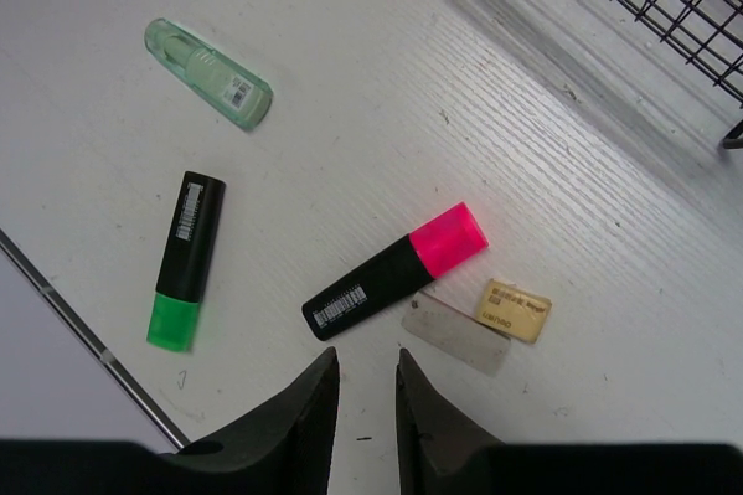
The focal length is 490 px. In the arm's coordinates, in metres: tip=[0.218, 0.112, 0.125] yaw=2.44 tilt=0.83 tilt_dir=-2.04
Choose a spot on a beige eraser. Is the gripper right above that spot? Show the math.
Beige eraser: at (517, 313)
Spot straight below the gripper: (425, 321)
Gap right in the image ≈ 0.047 m
Gap up in the image ≈ 0.005 m
Image right, in the arm's axes = (cos(yaw), sin(yaw)) = (cos(2.44), sin(2.44)) = (-0.764, 0.645)
Image up, in the arm's axes = (-sin(yaw), cos(yaw)) = (-0.645, -0.764)
Move = gap right × image right + gap up × image up = 0.047 × (-0.764, 0.645) + 0.005 × (-0.645, -0.764) = (-0.039, 0.026) m
Target = tip + move = (0.218, 0.112) + (-0.039, 0.026) = (0.179, 0.138) m
Length of the move = √((-0.039)² + 0.026²) = 0.047 m
Lined up (within 0.02 m)? 0.047 ≥ 0.02, so no
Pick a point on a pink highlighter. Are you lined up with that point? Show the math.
Pink highlighter: at (438, 247)
Spot straight below the gripper: (425, 321)
Gap right in the image ≈ 0.007 m
Gap up in the image ≈ 0.038 m
Image right, in the arm's axes = (cos(yaw), sin(yaw)) = (cos(2.44), sin(2.44)) = (-0.764, 0.645)
Image up, in the arm's axes = (-sin(yaw), cos(yaw)) = (-0.645, -0.764)
Move = gap right × image right + gap up × image up = 0.007 × (-0.764, 0.645) + 0.038 × (-0.645, -0.764) = (-0.030, -0.025) m
Target = tip + move = (0.218, 0.112) + (-0.030, -0.025) = (0.188, 0.087) m
Length of the move = √((-0.030)² + (-0.025)²) = 0.039 m
Lined up (within 0.02 m)? 0.039 ≥ 0.02, so no
